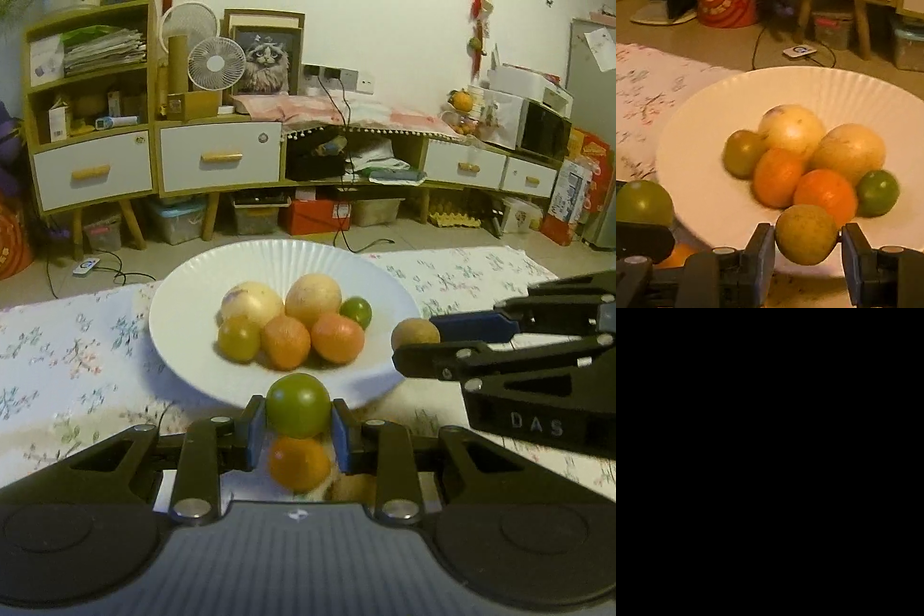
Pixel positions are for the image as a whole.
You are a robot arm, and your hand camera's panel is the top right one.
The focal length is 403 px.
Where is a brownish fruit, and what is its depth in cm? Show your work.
Pixel: (807, 234)
Endpoints: (803, 265), (809, 205)
Size in the image = sqrt((809 - 803)**2 + (265 - 205)**2) = 60 px
True size ~ 2.3 cm
Distance from the camera = focal length * true size / size in the image = 403 * 2.3 / 60 = 15.4 cm
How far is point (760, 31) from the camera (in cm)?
132.7
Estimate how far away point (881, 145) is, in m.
0.263
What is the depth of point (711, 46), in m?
1.240
